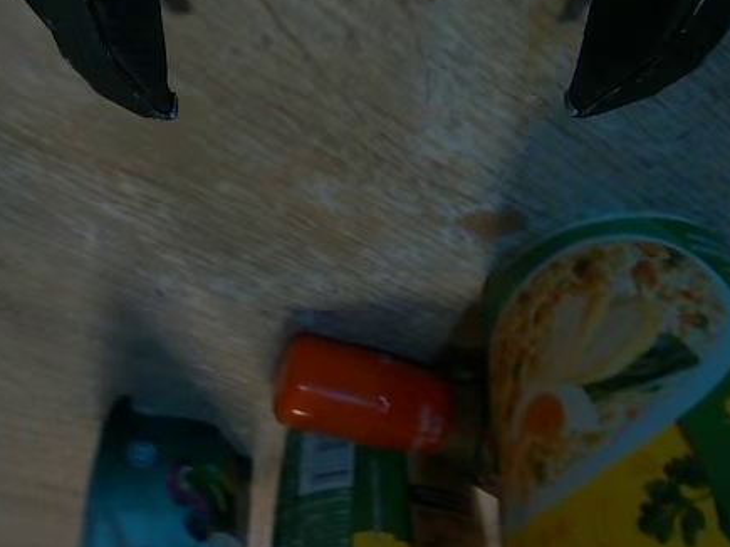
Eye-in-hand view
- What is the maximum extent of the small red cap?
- Maybe 5.7 cm.
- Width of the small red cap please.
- Around 2.8 cm across.
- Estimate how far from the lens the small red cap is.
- It's about 20.2 cm away.
